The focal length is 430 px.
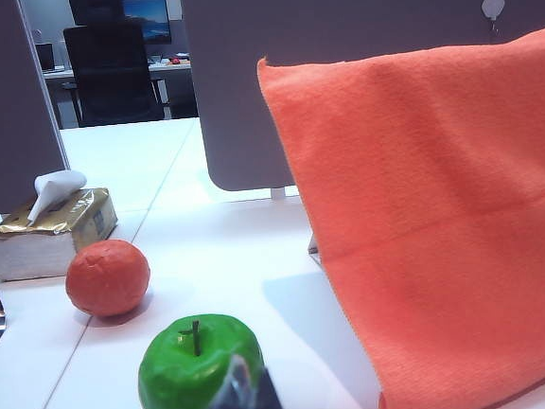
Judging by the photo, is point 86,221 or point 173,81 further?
point 173,81

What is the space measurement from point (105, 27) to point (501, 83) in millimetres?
2994

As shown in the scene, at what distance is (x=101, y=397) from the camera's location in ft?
1.088

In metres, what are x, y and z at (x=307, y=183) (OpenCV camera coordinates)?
(0.023, -0.014, 0.285)

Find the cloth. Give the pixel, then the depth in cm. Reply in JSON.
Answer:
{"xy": [445, 221], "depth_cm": 29.8}

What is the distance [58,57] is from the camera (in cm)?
370.7

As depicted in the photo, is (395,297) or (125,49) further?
(125,49)

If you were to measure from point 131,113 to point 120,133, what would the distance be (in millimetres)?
2006

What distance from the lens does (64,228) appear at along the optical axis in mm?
491

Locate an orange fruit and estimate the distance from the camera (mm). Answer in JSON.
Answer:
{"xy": [108, 278], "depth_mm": 391}

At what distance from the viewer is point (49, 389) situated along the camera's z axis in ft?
1.131

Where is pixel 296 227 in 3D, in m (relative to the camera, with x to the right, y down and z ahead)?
(0.032, 0.031, 0.571)

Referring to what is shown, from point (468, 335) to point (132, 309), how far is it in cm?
31.0

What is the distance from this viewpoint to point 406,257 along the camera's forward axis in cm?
29.4

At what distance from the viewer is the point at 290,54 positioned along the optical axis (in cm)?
58.1

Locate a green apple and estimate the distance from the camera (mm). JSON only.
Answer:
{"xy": [194, 366], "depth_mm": 258}

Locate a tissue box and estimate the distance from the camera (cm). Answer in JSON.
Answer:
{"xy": [52, 229], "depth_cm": 49.0}

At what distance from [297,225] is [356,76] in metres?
0.310

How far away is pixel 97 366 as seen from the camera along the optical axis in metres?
0.363

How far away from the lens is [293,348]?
35.8cm
